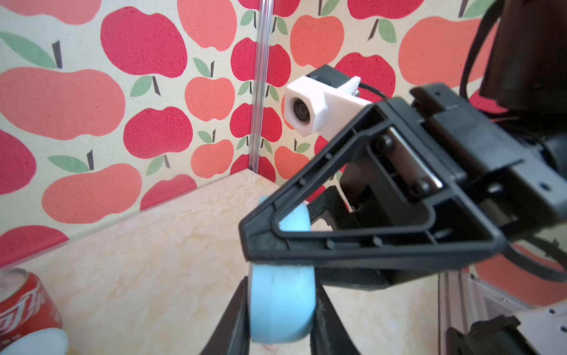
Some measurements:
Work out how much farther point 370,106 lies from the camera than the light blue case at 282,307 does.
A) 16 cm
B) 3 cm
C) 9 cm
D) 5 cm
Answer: B)
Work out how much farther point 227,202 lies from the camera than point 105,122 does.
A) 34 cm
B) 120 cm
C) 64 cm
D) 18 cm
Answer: D)
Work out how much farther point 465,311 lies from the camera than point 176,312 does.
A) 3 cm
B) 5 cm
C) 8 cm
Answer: C)
